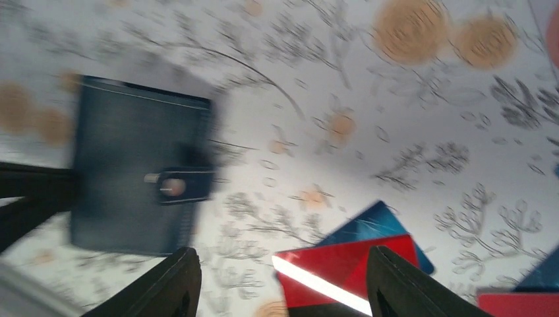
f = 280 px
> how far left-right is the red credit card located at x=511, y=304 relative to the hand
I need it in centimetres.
Probably 12.6 centimetres right.
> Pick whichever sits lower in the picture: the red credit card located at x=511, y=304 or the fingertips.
The red credit card located at x=511, y=304 is lower in the picture.
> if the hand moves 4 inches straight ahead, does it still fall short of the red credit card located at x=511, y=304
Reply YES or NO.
NO
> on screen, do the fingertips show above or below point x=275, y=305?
In the photo, the fingertips are above point x=275, y=305.
